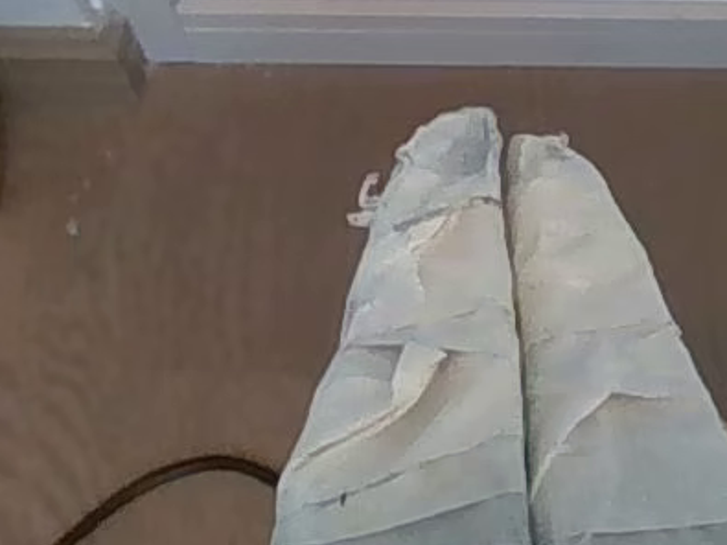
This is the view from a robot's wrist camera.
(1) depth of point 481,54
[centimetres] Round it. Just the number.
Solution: 82
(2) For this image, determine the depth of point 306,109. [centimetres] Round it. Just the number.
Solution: 83
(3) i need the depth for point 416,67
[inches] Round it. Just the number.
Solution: 33
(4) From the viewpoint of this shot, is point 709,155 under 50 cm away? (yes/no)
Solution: no
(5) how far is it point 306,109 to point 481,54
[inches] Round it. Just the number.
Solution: 5
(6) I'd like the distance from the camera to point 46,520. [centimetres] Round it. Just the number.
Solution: 73
